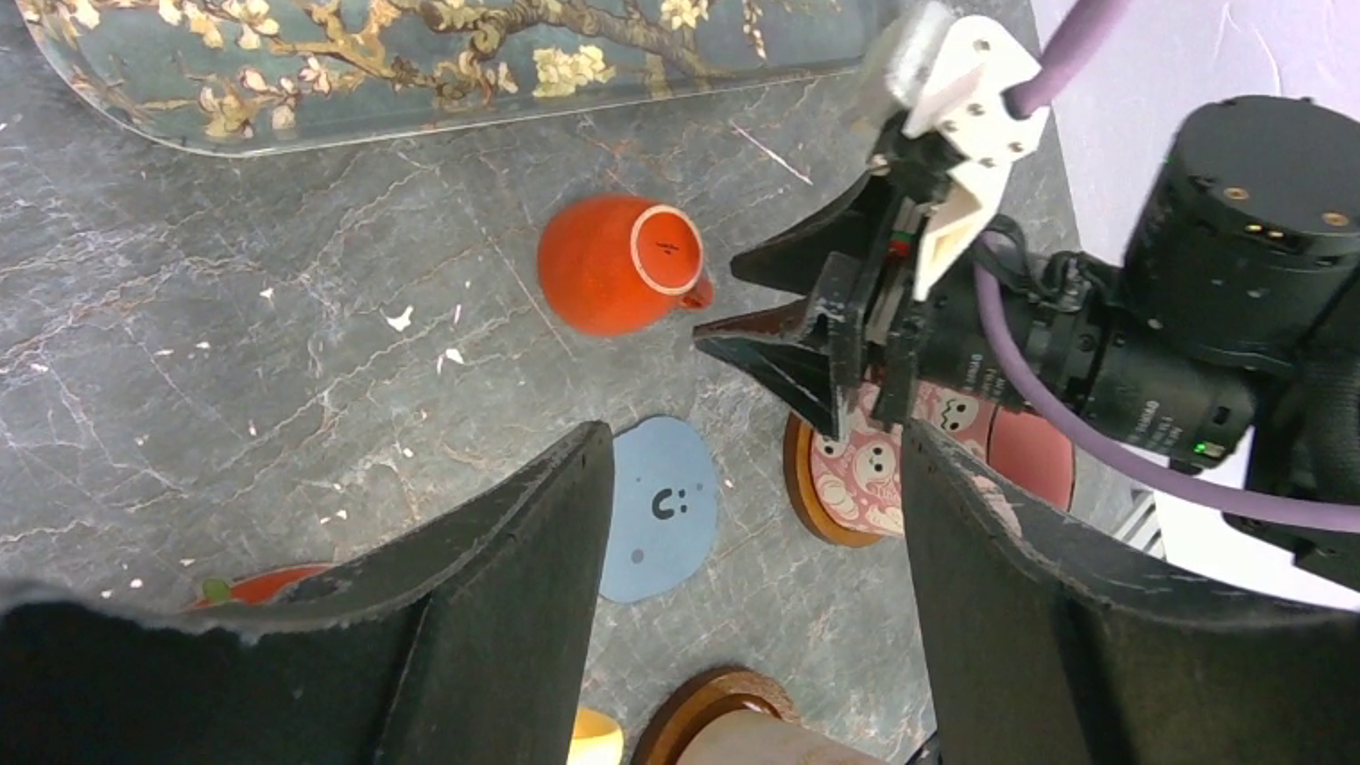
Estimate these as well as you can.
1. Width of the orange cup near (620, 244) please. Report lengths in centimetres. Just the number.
7.4
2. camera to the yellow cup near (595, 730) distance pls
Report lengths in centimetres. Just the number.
25.0
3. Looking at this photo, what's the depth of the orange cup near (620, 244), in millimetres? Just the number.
317
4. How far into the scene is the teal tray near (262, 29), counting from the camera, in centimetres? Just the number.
27.4
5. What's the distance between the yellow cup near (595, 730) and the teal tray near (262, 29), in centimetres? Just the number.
26.9
